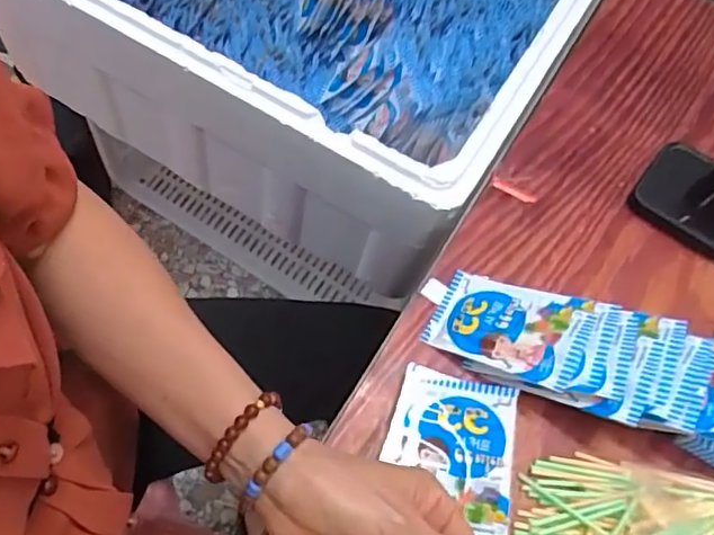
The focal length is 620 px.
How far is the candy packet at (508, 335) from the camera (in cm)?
45.6
